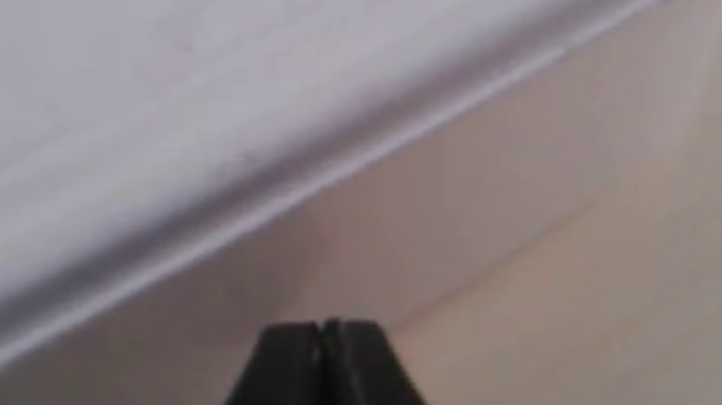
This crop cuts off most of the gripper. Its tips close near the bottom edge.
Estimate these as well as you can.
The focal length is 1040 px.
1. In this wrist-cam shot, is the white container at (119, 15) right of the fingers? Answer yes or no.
No
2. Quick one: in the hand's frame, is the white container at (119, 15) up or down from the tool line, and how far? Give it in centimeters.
up 4.4
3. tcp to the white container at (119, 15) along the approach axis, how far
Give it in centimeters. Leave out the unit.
0.6
